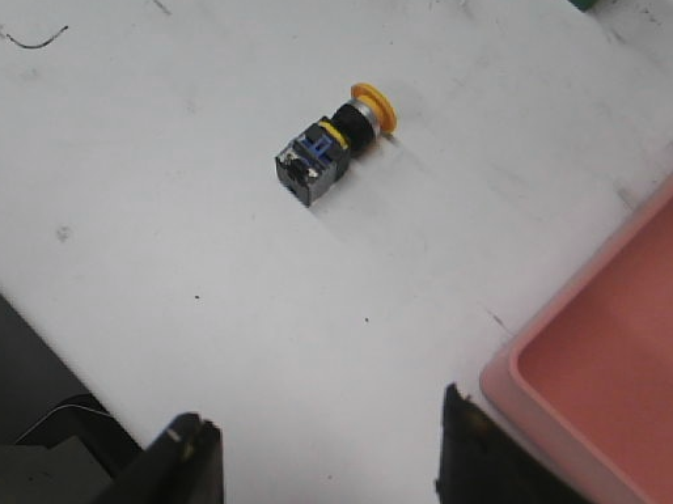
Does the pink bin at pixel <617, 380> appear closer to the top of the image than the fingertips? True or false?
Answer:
true
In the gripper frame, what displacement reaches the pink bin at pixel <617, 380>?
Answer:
173 mm to the right, 118 mm down, 241 mm forward
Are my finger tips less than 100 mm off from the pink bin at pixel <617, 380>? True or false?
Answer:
false
